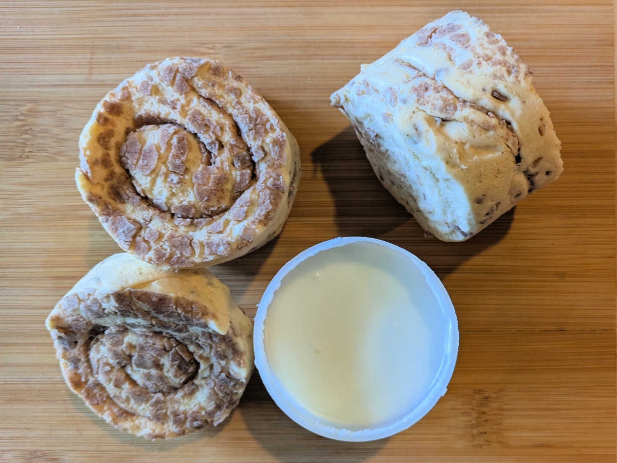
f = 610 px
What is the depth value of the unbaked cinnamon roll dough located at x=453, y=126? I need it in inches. 6.0
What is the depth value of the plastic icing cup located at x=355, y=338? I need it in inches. 7.0
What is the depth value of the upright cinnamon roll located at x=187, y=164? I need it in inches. 6.6
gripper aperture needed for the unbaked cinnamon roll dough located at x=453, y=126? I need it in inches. 2.0
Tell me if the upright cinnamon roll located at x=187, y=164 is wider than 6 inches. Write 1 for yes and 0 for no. 0
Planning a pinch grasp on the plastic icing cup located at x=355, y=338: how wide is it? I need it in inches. 2.3
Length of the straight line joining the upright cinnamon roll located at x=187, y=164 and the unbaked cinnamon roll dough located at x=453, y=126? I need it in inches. 2.8
